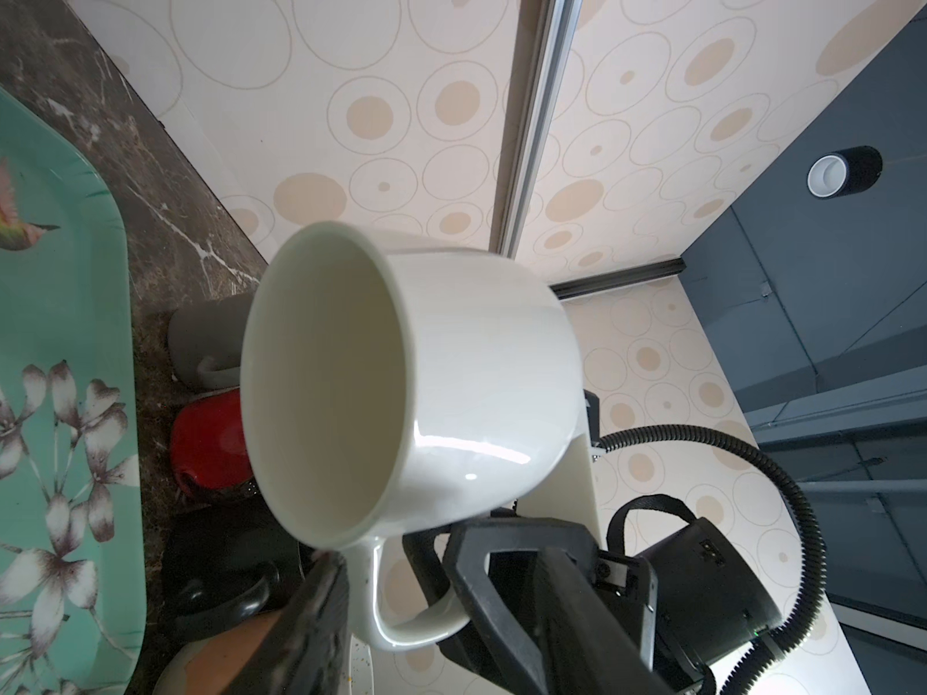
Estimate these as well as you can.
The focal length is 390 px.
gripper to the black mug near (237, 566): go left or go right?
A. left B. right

A

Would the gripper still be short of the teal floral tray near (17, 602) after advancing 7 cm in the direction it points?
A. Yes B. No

B

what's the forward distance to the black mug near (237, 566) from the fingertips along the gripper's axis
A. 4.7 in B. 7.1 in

A

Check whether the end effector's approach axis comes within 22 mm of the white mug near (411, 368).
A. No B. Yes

A

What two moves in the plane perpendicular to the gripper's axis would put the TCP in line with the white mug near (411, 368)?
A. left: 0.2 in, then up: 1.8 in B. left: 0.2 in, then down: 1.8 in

A

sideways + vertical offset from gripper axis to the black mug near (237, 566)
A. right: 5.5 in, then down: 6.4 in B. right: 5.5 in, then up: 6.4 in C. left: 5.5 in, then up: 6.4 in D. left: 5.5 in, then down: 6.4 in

D

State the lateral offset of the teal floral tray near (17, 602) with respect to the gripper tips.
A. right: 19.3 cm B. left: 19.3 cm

B

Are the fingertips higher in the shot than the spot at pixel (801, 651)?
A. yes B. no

A

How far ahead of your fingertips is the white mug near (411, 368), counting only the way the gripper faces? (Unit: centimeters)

1.2 cm.

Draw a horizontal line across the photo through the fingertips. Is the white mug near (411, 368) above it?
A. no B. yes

B

